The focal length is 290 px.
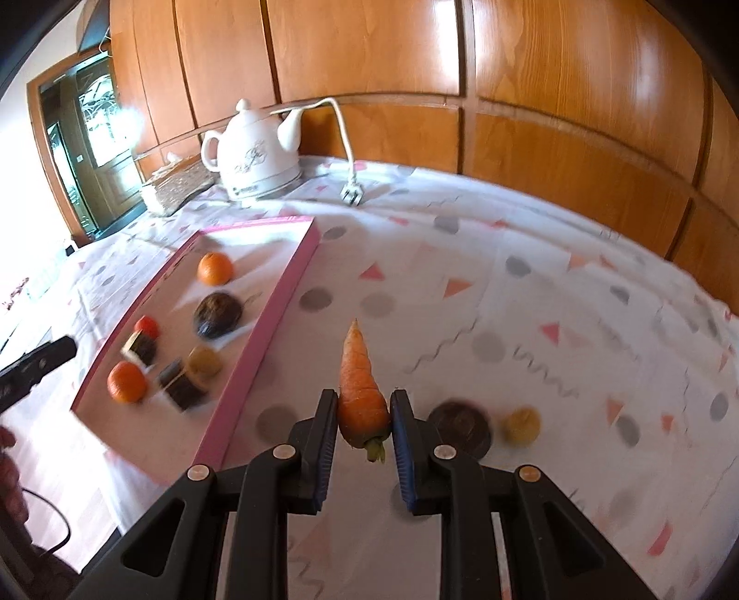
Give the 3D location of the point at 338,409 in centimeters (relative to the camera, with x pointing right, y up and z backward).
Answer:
(-0.9, -3.3, -10.4)

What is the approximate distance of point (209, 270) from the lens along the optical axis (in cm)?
26.4

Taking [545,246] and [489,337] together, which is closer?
[489,337]

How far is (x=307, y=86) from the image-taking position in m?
0.385

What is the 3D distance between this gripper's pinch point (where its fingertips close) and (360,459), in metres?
0.058

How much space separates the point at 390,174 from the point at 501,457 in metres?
0.426

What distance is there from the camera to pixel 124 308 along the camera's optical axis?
29.2 cm

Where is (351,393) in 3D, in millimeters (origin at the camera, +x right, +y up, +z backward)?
(-4, -27, -104)

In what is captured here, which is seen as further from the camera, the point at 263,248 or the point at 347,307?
the point at 263,248

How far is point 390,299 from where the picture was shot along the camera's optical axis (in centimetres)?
25.3

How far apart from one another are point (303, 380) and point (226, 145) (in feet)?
1.404

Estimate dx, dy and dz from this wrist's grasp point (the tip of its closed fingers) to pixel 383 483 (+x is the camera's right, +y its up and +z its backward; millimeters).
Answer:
(11, -60, -20)

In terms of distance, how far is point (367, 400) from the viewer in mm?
101

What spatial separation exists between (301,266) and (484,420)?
214 mm

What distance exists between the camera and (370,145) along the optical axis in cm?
42.8

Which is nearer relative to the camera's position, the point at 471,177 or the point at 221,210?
the point at 471,177

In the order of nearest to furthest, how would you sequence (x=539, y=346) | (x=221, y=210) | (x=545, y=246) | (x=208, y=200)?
(x=539, y=346)
(x=545, y=246)
(x=221, y=210)
(x=208, y=200)

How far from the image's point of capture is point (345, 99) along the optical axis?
0.382 m

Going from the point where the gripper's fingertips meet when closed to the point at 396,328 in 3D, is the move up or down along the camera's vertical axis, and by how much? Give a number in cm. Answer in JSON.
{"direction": "up", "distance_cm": 3.0}

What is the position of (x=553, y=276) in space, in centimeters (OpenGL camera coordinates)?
(20.6, 4.8, -25.5)

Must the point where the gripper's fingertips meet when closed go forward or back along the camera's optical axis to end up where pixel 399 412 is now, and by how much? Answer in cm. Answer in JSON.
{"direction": "back", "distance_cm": 3.4}

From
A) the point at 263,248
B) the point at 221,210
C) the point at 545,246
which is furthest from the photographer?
the point at 221,210

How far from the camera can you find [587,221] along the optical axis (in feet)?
0.977

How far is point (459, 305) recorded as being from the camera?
243 mm

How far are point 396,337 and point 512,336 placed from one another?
0.100 meters

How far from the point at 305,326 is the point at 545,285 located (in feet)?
0.792

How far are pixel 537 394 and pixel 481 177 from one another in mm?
341
